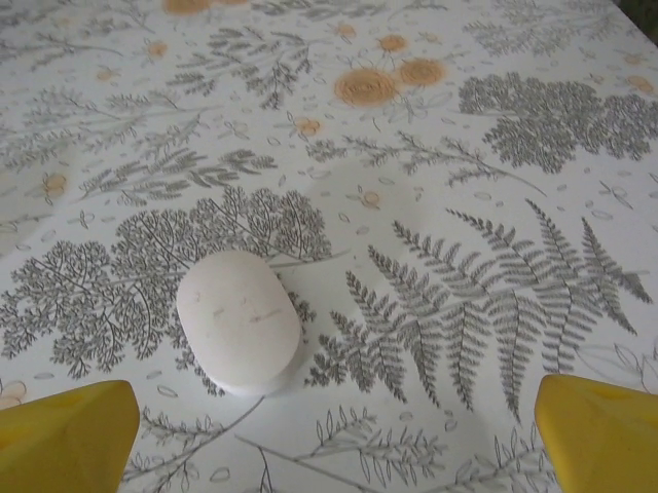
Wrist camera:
- Next: the point at (362, 196) or the point at (428, 420), which is closer to the camera? Answer in a sentence.
- Of the point at (362, 196) and the point at (428, 420), the camera is closer to the point at (428, 420).
- Give the depth of the point at (551, 406) relative to the camera. Answer in a sentence.
- The estimated depth of the point at (551, 406) from the camera is 88mm.
- Work out which of the point at (368, 215) and the point at (463, 66) is closer to the camera. Answer in a sentence.
- Weighing the point at (368, 215) against the point at (463, 66) for camera distance, the nearer is the point at (368, 215).
